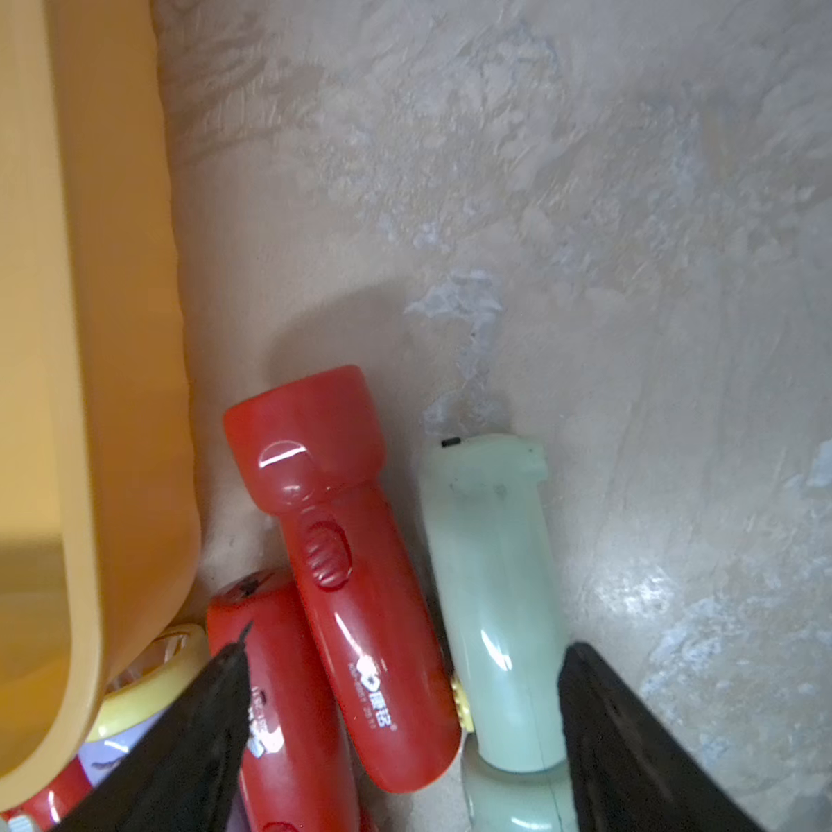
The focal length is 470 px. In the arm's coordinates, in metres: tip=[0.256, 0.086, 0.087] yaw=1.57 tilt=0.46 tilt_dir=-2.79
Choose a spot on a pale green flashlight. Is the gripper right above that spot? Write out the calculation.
Pale green flashlight: at (499, 591)
Going straight down, the gripper lands at: (435, 587)
Offset right in the picture ≈ 0.019 m
Offset up in the picture ≈ 0.001 m
Picture right, in the arm's axes = (cos(yaw), sin(yaw)) = (cos(1.57), sin(1.57)) = (0.001, 1.000)
Picture up, in the arm's axes = (-sin(yaw), cos(yaw)) = (-1.000, 0.001)
Move = offset right · picture right + offset up · picture up = 0.019 · (0.001, 1.000) + 0.001 · (-1.000, 0.001) = (-0.001, 0.019) m
Target = tip + move = (0.256, 0.086) + (-0.001, 0.019) = (0.255, 0.105) m
Length of the move = √((-0.001)² + 0.019²) = 0.019 m
Lined up (within 0.02 m)? 0.019 < 0.02, so yes
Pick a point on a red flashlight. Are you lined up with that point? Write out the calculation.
Red flashlight: at (347, 562)
Going straight down, the gripper lands at: (435, 587)
Offset right in the picture ≈ -0.024 m
Offset up in the picture ≈ 0.008 m
Picture right, in the arm's axes = (cos(yaw), sin(yaw)) = (cos(1.57), sin(1.57)) = (0.001, 1.000)
Picture up, in the arm's axes = (-sin(yaw), cos(yaw)) = (-1.000, 0.001)
Move = offset right · picture right + offset up · picture up = -0.024 · (0.001, 1.000) + 0.008 · (-1.000, 0.001) = (-0.008, -0.024) m
Target = tip + move = (0.256, 0.086) + (-0.008, -0.024) = (0.248, 0.062) m
Length of the move = √((-0.008)² + (-0.024)²) = 0.025 m
Lined up (within 0.02 m)? 0.025 ≥ 0.02, so no
